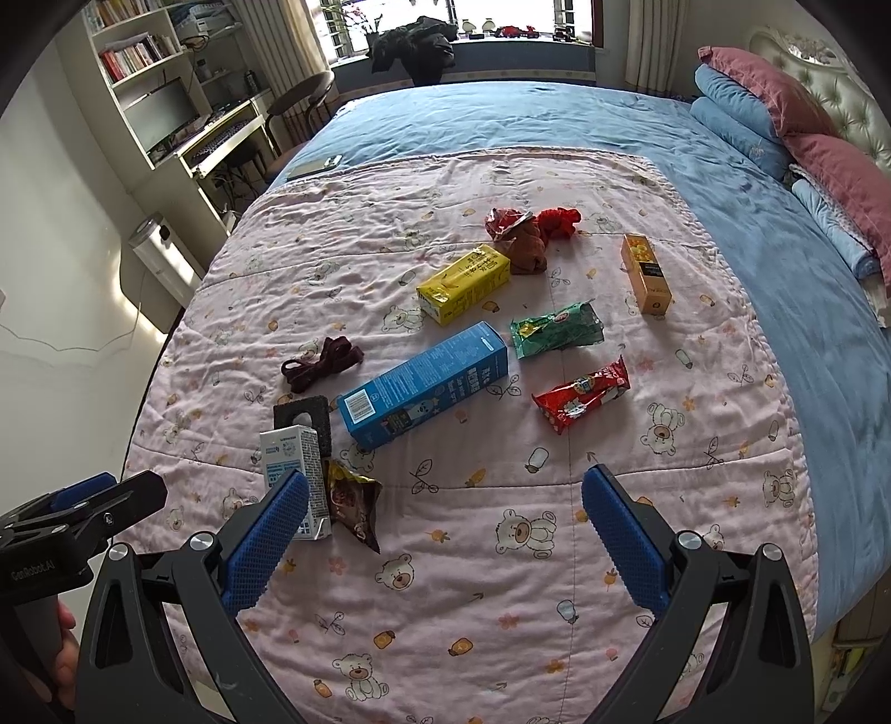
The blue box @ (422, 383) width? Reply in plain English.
Maybe 6.3 centimeters.

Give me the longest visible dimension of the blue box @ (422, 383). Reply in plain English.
around 17.6 centimeters

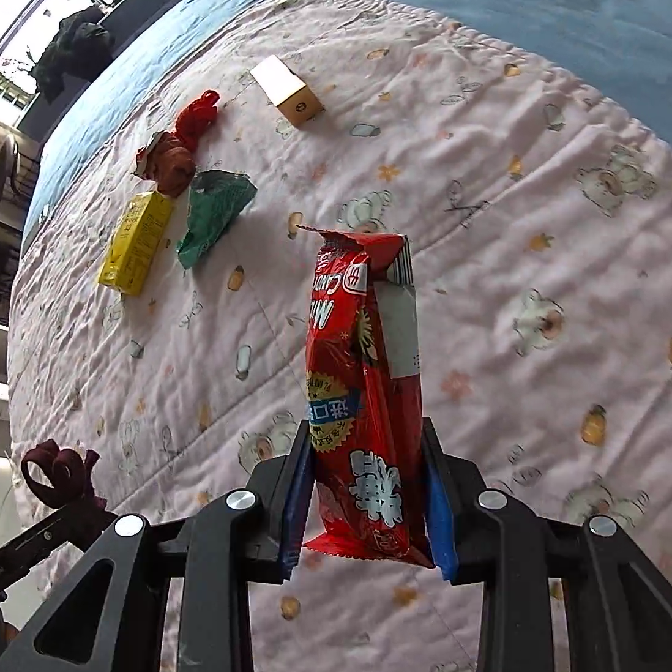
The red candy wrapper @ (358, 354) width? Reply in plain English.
Maybe 3.2 centimeters.

